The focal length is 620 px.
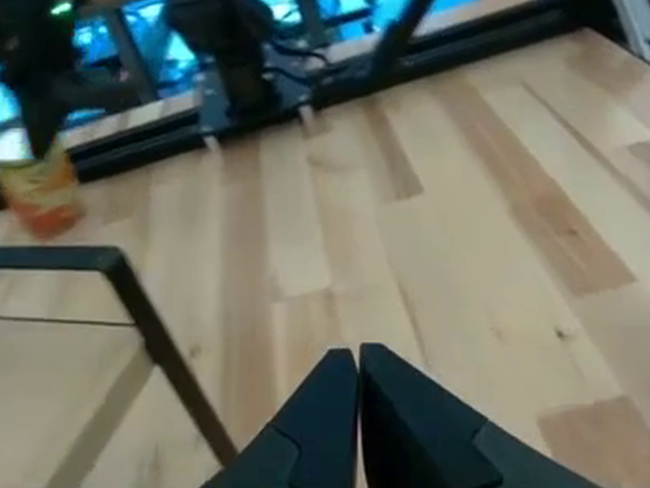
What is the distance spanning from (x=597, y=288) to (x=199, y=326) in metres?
0.262

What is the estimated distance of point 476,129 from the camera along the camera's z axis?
560 mm

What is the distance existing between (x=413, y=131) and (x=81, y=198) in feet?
1.164

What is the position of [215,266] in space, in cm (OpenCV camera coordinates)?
(-8.9, 1.9, 49.3)

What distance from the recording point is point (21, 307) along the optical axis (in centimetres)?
51.8

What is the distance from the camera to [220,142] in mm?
679

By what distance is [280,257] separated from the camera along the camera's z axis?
1.582 ft

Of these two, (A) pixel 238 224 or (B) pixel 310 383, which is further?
(A) pixel 238 224

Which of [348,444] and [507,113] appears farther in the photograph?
[507,113]

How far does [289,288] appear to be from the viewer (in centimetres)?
44.9

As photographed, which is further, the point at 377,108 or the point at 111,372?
the point at 377,108

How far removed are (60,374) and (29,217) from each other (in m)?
0.441

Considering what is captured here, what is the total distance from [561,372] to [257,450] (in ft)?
0.989

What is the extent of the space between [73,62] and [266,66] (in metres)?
0.252

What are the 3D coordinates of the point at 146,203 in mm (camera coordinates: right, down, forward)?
(-180, -40, 613)

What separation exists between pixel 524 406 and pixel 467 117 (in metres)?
0.332

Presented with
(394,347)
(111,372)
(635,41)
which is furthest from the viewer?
(635,41)

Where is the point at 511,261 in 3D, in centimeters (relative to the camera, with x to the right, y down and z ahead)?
(12.1, 1.2, 41.2)

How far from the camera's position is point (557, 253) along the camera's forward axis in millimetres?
408

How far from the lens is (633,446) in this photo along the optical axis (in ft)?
0.953

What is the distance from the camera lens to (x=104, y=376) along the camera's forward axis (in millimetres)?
194

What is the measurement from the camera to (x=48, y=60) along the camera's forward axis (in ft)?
1.505

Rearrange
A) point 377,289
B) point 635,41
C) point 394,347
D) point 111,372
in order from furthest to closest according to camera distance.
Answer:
point 635,41 > point 377,289 > point 394,347 > point 111,372
